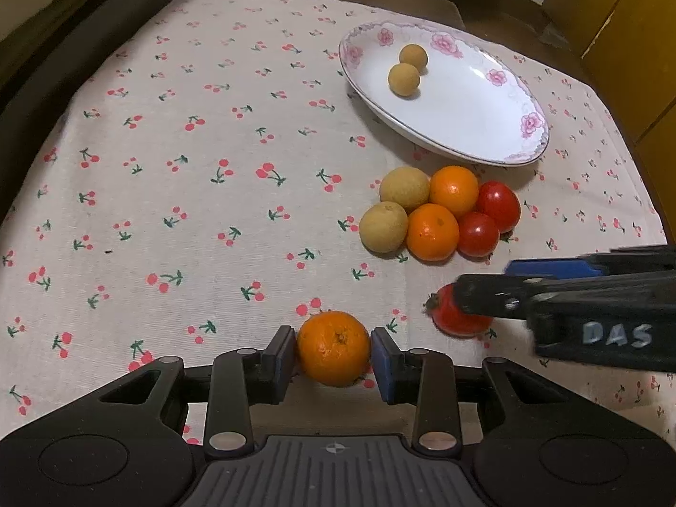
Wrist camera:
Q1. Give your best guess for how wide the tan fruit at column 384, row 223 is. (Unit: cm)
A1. around 2.7 cm

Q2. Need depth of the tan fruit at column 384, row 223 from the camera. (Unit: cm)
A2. around 19.3 cm

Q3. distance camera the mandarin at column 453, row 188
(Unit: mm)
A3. around 211 mm

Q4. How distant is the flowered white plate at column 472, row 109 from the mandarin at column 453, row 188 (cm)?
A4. around 13.0 cm

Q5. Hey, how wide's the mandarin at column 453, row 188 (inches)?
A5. around 1.3 in

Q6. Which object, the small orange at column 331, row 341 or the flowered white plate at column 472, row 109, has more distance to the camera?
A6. the flowered white plate

